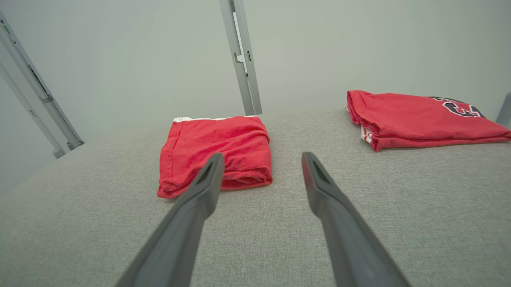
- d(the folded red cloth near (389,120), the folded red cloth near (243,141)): 24.0 centimetres.
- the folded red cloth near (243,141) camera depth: 29.9 centimetres.
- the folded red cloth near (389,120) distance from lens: 31.7 centimetres.
